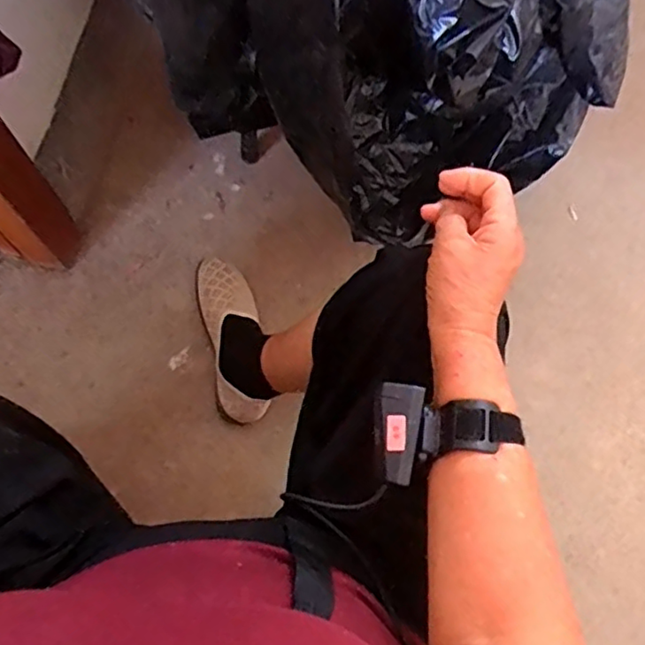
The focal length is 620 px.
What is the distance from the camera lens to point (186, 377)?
2.970ft

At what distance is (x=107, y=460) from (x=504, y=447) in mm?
639

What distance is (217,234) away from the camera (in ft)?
3.25

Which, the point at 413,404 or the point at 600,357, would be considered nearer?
the point at 413,404

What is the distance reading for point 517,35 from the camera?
0.59 m

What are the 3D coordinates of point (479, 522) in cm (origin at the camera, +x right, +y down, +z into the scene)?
(9.5, 12.0, 35.9)

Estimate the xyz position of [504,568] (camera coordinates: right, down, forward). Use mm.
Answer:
(104, 141, 338)

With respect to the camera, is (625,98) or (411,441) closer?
(411,441)

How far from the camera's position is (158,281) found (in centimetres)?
96.6

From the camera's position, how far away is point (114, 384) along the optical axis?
0.89 meters

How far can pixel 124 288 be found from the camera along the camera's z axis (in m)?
0.96

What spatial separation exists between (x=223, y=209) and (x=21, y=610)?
75.8 cm

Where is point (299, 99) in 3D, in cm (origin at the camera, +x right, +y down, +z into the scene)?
(-2.0, -20.0, 58.7)

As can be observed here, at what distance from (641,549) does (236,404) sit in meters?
0.60

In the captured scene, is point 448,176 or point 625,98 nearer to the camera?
point 448,176

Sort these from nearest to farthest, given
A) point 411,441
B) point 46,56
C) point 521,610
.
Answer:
point 521,610 → point 411,441 → point 46,56

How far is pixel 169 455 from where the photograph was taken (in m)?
0.87

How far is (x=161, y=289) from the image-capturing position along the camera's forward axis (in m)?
0.96

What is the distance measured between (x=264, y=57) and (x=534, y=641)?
1.672 ft

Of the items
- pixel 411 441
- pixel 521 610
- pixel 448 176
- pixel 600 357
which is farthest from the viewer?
pixel 600 357

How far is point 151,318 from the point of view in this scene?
938 mm

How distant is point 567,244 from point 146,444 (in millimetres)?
710

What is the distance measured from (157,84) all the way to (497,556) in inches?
38.72
